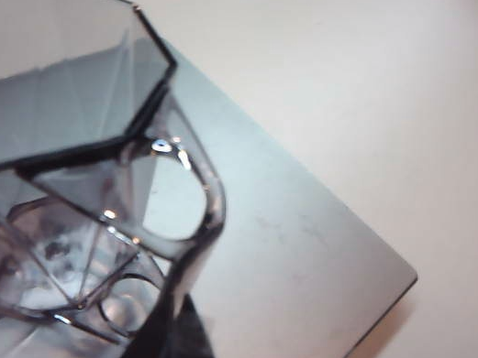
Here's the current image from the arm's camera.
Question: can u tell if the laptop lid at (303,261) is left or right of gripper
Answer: Right

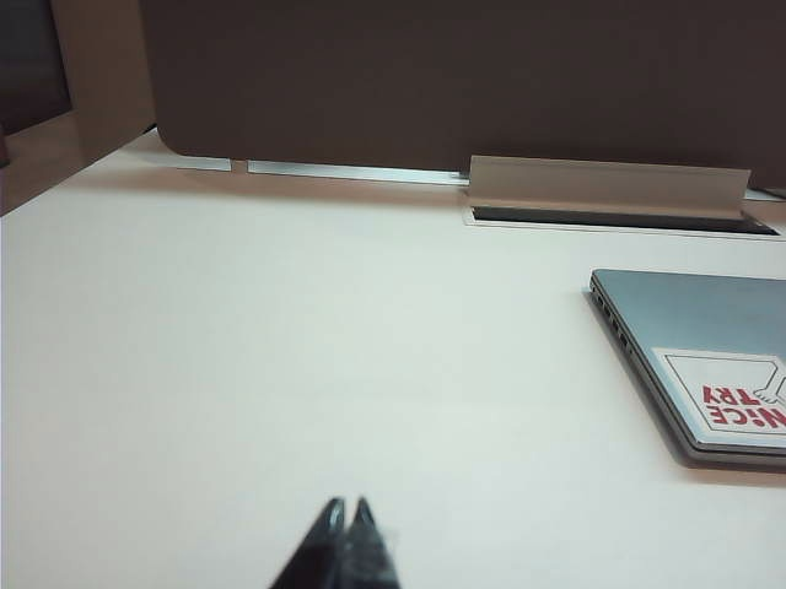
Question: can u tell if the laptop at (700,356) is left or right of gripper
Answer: Right

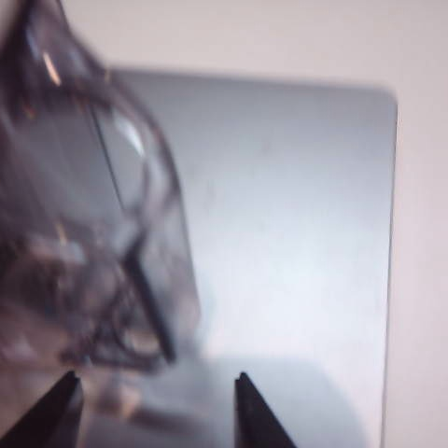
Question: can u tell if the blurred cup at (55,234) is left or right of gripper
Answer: Left

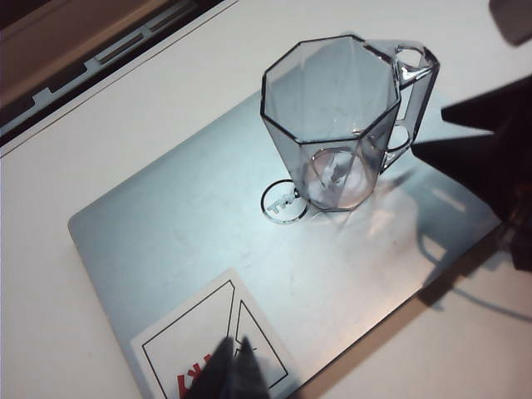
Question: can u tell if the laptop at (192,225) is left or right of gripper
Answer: Left

